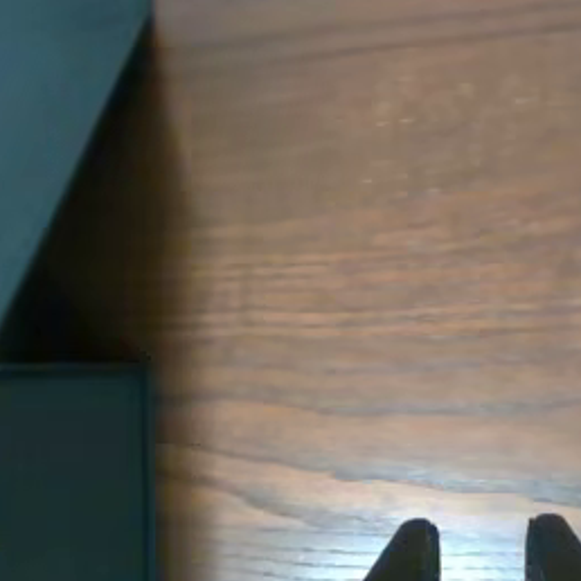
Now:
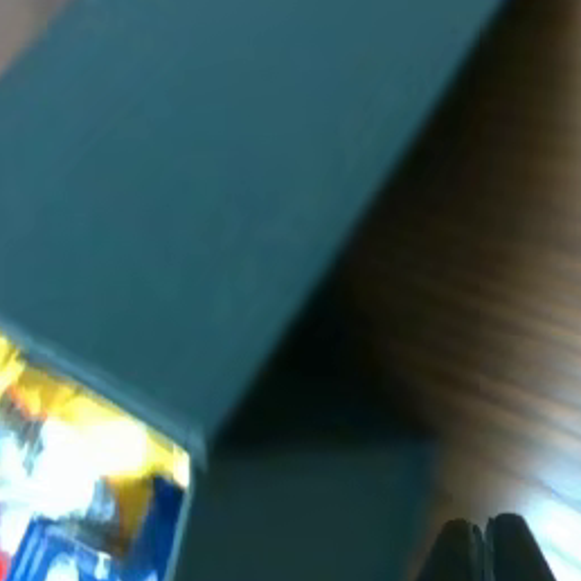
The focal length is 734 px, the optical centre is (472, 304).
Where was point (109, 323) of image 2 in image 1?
out of view
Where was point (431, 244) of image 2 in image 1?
[117, 252]
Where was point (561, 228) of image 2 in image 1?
[187, 216]
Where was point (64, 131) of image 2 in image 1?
out of view
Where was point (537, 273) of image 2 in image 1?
[181, 245]
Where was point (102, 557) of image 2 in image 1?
out of view
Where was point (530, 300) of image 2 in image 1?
[181, 262]
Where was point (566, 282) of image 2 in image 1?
[197, 244]
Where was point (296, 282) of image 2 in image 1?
[17, 266]
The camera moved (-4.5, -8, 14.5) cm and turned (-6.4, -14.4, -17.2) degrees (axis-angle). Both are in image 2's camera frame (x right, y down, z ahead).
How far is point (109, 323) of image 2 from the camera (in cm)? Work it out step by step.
In image 1: out of view, so can't triangulate
Depth ≈ 16.9 cm
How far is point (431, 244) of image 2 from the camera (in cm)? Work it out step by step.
In image 1: (117, 252)
Lens distortion: small
With the camera's turn undone = (117, 252) rotated by (6.4, 14.4, 17.2) degrees = (357, 106)
Parallax in y = 106 − 244 = -138 px
Pixels from centre = 106 − 304 = -198 px
Depth = (focal length × move down − pixels from centre × move ahead) / parallax = (734 × (-8) − (-198) × 14.5) / (-138) = (-5872 − (-2871)) / (-138) = -3001 / (-138) = 21.7 cm
